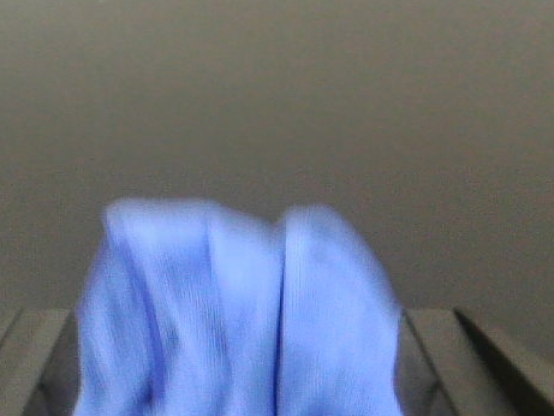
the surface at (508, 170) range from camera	33 centimeters.
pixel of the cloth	(238, 370)
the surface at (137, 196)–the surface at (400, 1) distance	23 centimeters.
